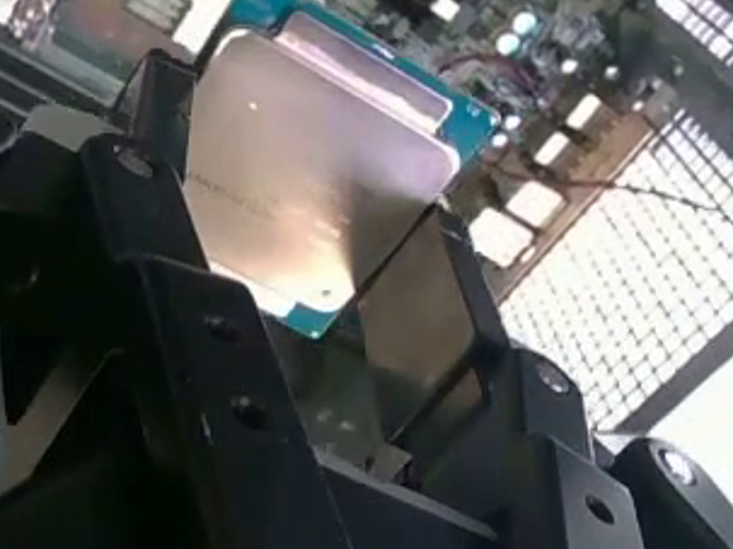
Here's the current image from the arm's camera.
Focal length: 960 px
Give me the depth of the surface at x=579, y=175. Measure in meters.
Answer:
0.359 meters
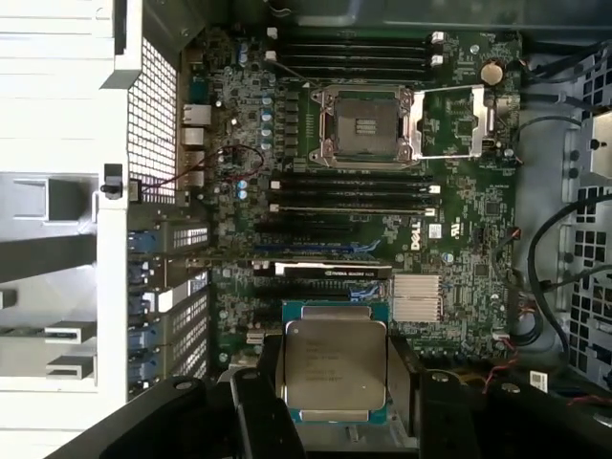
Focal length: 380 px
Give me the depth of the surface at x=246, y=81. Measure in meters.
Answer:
0.350 meters
